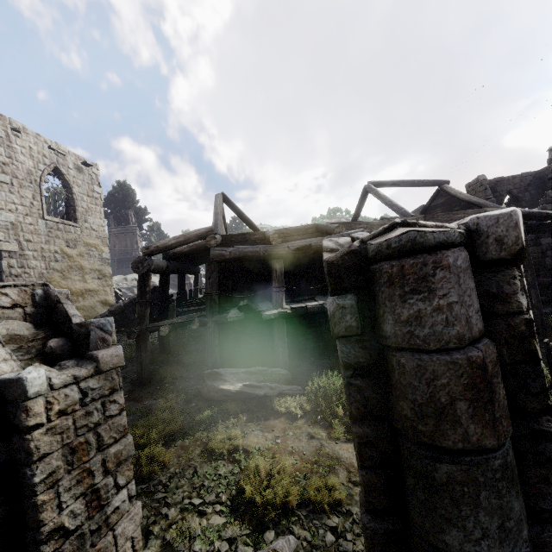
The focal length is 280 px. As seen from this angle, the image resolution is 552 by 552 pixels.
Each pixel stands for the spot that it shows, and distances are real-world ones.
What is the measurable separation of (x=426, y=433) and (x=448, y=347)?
564 mm

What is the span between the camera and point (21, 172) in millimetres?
12797

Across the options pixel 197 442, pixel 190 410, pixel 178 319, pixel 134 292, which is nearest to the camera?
pixel 197 442

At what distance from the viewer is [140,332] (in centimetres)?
909

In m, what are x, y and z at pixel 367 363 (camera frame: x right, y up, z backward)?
(0.69, -0.66, -2.07)

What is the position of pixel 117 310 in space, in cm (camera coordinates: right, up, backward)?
(-896, -193, -1563)

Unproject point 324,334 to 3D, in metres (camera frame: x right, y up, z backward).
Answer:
(2.09, -2.50, -11.85)

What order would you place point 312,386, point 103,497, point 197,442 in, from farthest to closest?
point 312,386 → point 197,442 → point 103,497

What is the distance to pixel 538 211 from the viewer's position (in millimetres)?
12984

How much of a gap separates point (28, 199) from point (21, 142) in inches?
109

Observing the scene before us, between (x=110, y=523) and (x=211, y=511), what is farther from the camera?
(x=211, y=511)

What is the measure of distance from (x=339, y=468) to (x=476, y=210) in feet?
42.2

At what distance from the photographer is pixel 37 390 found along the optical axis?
304 cm

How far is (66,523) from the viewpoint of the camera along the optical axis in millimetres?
3133

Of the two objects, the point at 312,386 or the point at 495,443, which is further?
the point at 312,386

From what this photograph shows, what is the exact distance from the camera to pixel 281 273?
9.56 m

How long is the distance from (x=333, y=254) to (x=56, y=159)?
1851 cm

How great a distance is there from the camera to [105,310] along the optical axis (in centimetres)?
1623

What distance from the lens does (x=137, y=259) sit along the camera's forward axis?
8945 mm

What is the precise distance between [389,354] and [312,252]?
309 inches

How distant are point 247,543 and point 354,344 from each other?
4042 millimetres

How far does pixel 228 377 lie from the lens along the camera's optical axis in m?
8.20

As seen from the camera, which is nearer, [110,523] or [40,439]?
[40,439]
